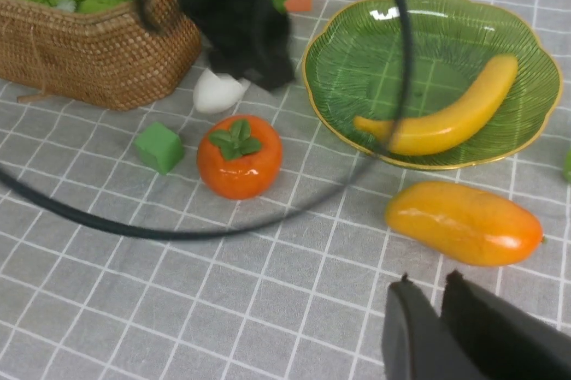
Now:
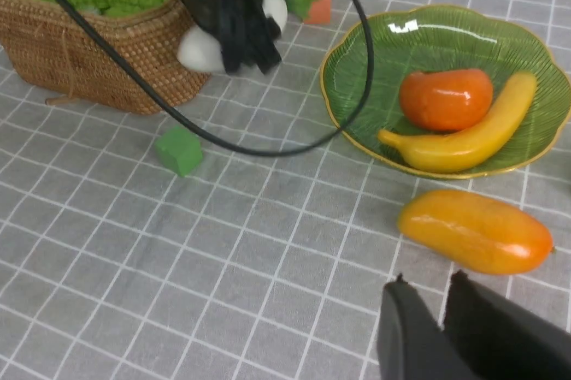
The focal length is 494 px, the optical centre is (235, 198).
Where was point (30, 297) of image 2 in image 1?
[10, 304]
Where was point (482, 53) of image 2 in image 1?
[467, 38]
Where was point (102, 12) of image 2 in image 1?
[78, 4]
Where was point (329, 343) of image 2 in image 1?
[319, 340]
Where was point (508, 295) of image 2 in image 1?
[498, 286]
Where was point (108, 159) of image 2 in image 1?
[86, 158]
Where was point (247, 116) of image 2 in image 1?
[229, 109]
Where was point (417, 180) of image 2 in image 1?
[404, 171]
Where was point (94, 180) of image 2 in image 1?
[73, 181]
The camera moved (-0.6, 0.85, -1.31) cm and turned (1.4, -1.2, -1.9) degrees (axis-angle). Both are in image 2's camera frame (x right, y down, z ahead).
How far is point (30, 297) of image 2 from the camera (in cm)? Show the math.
In image 1: (10, 304)
Lens distortion: small
Corrected for the turn = (10, 304) rotated by (-1.4, 1.2, 1.9) degrees = (18, 308)
Shift in x = 18 - 30 = -12 px
Pixels from centre = 18 - 235 = -217 px
Depth = (focal length × move right - pixels from centre × move ahead) / shift = (494 × (-0.6) - (-217) × (-1.31)) / (-12) = (-296.4 - 284.27) / (-12) = -580.67 / (-12) = 48.4 cm
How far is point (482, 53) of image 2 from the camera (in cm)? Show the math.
In image 1: (467, 38)
Lens distortion: small
Corrected for the turn = (467, 38) rotated by (-1.4, 1.2, 1.9) degrees = (483, 58)
Shift in y = 58 - 53 = 5 px, too small to triangulate
Depth ≈ 57.3 cm
